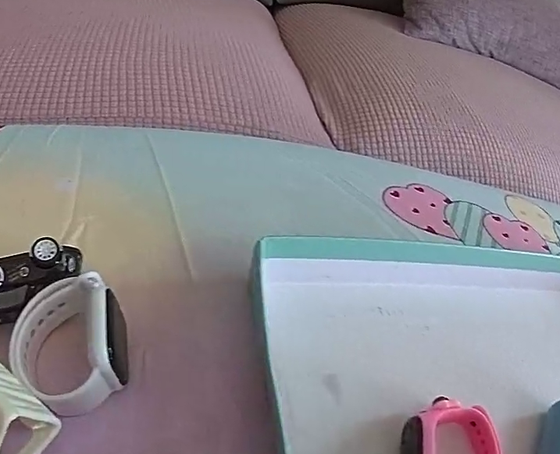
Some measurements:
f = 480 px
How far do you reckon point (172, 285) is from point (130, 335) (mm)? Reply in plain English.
That's roughly 36 millimetres.

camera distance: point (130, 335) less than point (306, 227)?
Yes

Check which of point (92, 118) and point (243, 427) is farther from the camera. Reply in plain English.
Point (92, 118) sits farther back.

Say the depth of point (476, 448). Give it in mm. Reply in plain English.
I'd estimate 194 millimetres.

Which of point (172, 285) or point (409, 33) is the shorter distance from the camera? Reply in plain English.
Going with point (172, 285).

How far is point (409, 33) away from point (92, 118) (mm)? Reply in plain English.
I'd say 553 millimetres.

